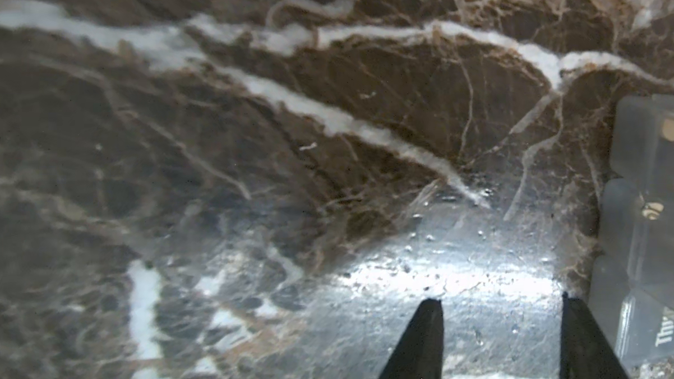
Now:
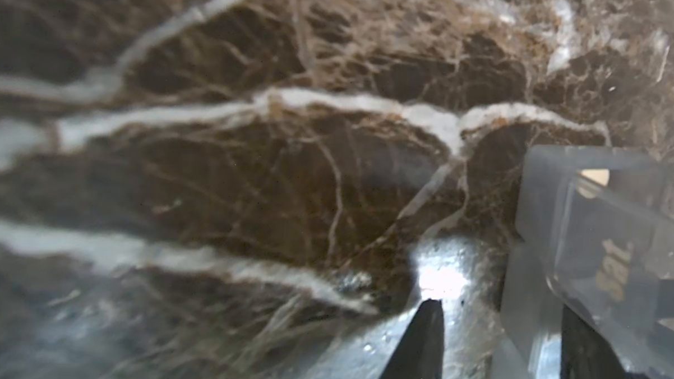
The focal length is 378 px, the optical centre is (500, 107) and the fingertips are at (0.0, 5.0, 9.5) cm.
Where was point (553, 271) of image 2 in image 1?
[645, 188]
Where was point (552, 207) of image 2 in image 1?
[643, 141]
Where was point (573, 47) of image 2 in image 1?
[654, 10]
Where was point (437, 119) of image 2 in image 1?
[543, 58]
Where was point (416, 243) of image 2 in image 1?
[521, 157]
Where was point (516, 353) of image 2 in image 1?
[613, 273]
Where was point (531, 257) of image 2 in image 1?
[626, 187]
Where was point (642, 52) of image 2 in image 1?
out of view
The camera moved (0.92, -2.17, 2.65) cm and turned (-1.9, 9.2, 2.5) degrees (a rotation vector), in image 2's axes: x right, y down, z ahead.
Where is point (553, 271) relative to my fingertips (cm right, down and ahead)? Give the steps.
Match in image 1: (645, 188)
Lens distortion: small
With the camera's turn undone = (645, 188) rotated by (1.9, -9.2, -2.5) degrees = (581, 167)
Parallax in y = 167 - 271 = -104 px
Pixels from centre = 167 - 107 = 60 px
Depth = (focal length * move down - pixels from centre * move ahead) / parallax = (378 * (-2.17) - 60 * 2.65) / (-104) = (-820.26 - 159) / (-104) = -979.26 / (-104) = 9.4 cm
Right of the camera: about 1.3 cm
Down from the camera: about 3.8 cm
Offset = (right, down, depth) - fingertips = (1.3, 3.8, 9.4) - (0.0, 5.0, 9.5) = (1.3, -1.2, -0.1) cm
Is that point where the fingertips would close? maybe
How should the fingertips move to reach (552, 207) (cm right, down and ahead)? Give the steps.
Match in image 1: (643, 141)
Lens distortion: small
With the camera's turn undone = (643, 141) rotated by (1.9, -9.2, -2.5) degrees = (578, 122)
Parallax in y = 122 - 207 = -85 px
Pixels from centre = 122 - 107 = 15 px
Depth = (focal length * move down - pixels from centre * move ahead) / parallax = (378 * (-2.17) - 15 * 2.65) / (-85) = (-820.26 - 39.75) / (-85) = -860.01 / (-85) = 10.1 cm
Right of the camera: about 1.4 cm
Down from the camera: about 2.5 cm
Offset = (right, down, depth) - fingertips = (1.4, 2.5, 10.1) - (0.0, 5.0, 9.5) = (1.4, -2.5, 0.6) cm
Is that point where the fingertips would close? no
